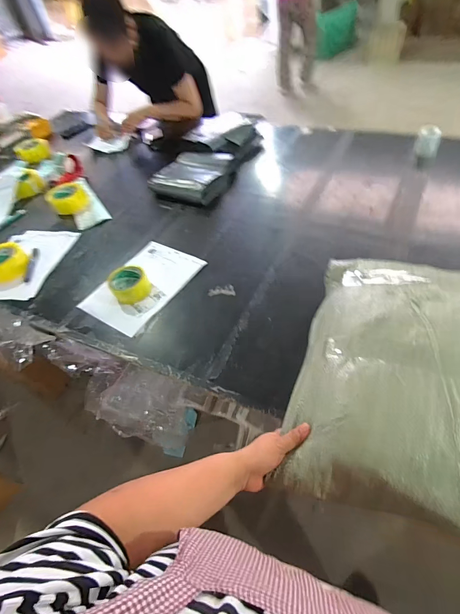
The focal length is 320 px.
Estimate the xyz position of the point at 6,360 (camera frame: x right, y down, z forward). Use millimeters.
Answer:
(-890, 226, 1334)

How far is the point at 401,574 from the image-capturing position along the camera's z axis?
3.125 feet

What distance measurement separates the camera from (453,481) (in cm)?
34.8

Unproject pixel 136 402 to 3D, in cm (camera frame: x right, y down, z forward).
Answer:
(-35.8, 37.5, 122.4)

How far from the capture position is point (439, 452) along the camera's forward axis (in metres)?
0.36

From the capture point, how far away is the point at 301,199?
1.09 m

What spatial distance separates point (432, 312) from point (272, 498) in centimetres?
107.2

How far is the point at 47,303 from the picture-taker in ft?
3.02

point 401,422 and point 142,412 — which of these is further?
point 142,412

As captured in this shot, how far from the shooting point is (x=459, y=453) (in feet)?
1.18

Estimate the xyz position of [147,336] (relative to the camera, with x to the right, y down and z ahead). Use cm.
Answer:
(-19.9, 7.8, 78.6)

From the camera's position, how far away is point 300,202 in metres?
1.08

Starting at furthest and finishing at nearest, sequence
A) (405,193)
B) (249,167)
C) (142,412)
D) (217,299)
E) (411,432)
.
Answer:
1. (249,167)
2. (142,412)
3. (405,193)
4. (217,299)
5. (411,432)

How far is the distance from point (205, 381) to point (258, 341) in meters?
0.15

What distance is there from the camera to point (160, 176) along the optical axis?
1.22m

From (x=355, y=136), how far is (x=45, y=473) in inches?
84.59

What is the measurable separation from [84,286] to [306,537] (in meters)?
1.24

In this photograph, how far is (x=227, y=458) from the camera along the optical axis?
1.440ft

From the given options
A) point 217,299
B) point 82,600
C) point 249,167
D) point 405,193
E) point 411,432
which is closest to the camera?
point 82,600

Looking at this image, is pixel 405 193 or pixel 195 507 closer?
pixel 195 507

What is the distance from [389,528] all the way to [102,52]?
2230 mm

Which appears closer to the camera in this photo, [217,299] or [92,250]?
[217,299]

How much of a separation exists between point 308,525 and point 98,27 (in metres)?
2.16
